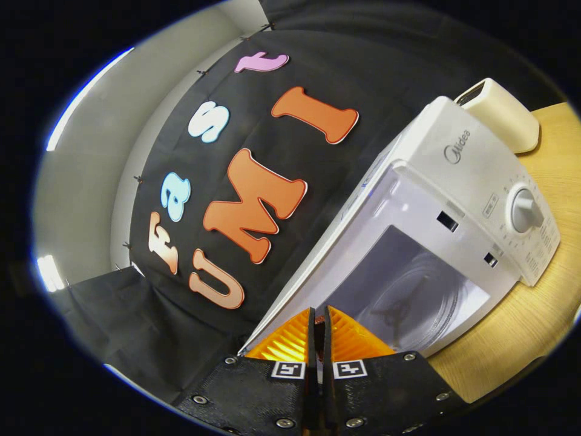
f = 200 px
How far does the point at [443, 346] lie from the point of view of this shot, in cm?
Close to 13.7 cm.
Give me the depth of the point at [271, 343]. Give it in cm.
Approximately 8.8 cm.
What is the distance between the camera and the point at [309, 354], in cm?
It's 7.4 cm away.
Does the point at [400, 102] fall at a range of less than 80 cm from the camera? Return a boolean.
true
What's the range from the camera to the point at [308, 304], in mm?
Roughly 166 mm.
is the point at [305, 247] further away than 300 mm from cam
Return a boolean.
true
